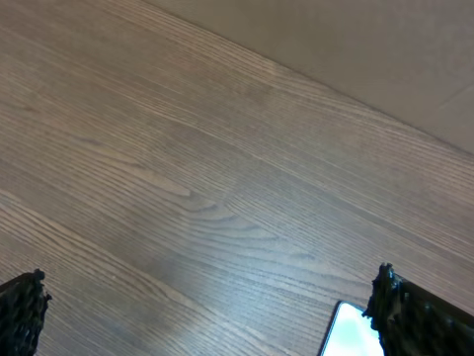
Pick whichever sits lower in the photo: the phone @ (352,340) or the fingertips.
The phone @ (352,340)
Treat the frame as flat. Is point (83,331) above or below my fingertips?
Below
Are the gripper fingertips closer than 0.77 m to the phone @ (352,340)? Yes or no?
Yes
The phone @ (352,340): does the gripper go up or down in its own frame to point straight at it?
Down
